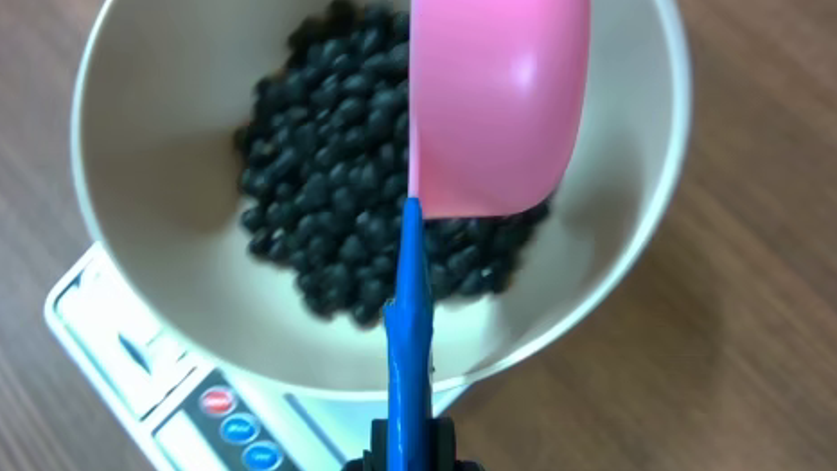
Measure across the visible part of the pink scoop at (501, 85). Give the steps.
Real size ≈ 3.5 cm
Opposite edges: (410, 85), (584, 85)
Apparent size = 584 - 410 = 174 px
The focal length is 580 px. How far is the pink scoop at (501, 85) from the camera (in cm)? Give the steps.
Depth = focal length × real size / apparent size = 580 × 3.5 / 174 = 11.7 cm
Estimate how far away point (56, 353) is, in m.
0.262
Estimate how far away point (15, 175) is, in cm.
28.2
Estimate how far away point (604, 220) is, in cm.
17.4
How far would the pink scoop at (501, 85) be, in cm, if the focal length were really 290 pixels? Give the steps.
Depth = focal length × real size / apparent size = 290 × 3.5 / 174 = 5.8 cm
